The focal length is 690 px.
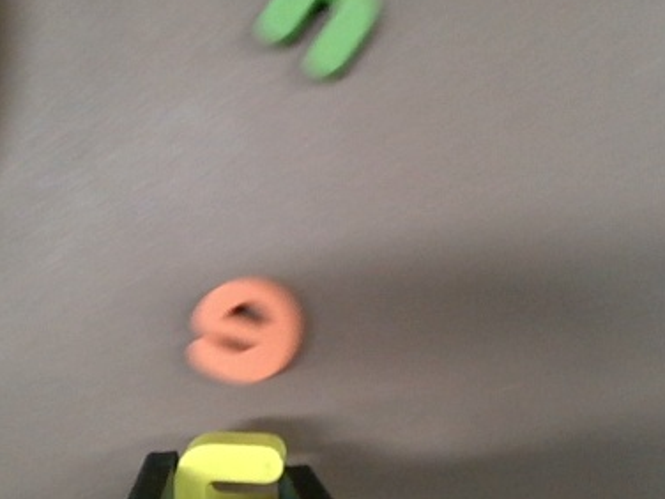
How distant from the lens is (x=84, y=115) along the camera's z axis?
17.5 cm

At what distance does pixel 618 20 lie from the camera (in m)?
0.176

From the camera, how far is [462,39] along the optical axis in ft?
0.577

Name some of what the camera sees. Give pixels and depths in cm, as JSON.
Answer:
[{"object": "orange letter", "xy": [243, 326], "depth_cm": 17.0}, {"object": "small yellow foam letter", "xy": [229, 489], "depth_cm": 15.3}]

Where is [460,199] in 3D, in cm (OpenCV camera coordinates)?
(3.2, -1.3, 17.7)

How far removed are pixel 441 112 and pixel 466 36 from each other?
0.020 meters

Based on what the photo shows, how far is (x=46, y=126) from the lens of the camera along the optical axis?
0.575ft

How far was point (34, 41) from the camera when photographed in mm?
174

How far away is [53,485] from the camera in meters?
0.179

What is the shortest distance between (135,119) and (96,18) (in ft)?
0.093

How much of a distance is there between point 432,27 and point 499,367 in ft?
0.290

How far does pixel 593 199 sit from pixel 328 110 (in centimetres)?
7.1

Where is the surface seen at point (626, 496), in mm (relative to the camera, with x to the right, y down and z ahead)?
(76, 64, 181)

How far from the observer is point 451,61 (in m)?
0.176

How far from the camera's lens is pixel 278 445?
6.03 inches
